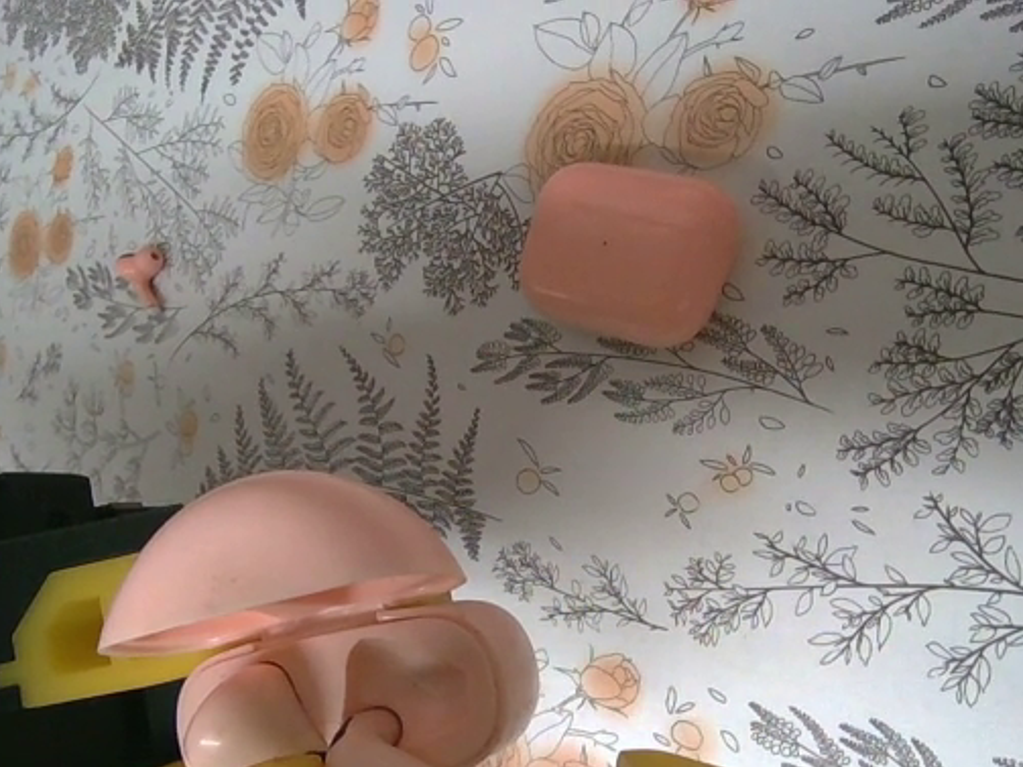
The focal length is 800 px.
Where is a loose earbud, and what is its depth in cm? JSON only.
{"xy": [143, 269], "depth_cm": 36.6}
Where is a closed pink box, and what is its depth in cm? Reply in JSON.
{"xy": [631, 253], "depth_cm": 20.8}
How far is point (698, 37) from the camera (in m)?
0.219
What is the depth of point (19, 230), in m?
0.458
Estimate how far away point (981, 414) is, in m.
0.179
